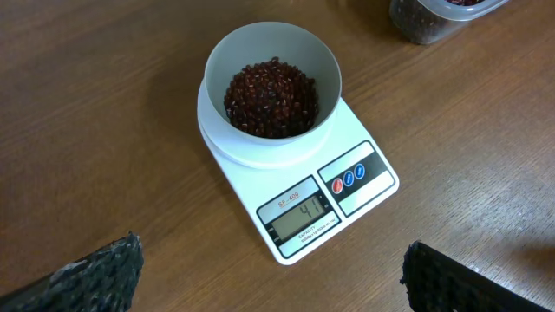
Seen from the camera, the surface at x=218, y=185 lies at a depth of 30 centimeters.
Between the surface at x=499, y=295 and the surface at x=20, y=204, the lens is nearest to the surface at x=499, y=295.
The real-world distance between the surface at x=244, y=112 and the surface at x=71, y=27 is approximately 27 centimeters.
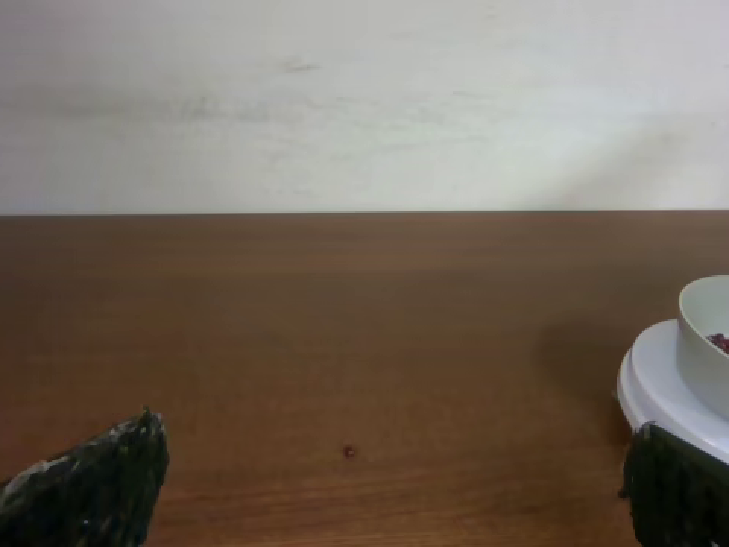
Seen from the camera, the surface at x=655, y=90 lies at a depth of 56 centimeters.
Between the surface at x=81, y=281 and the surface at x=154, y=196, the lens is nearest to the surface at x=81, y=281.
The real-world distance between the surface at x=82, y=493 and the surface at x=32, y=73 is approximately 61 centimeters.
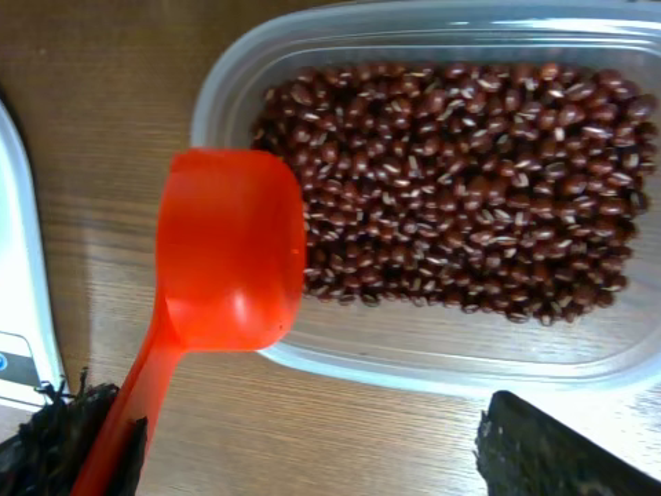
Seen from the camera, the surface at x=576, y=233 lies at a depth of 16 centimeters.
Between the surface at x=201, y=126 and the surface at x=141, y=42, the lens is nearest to the surface at x=201, y=126.
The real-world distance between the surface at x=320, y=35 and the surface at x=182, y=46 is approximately 11 centimeters.
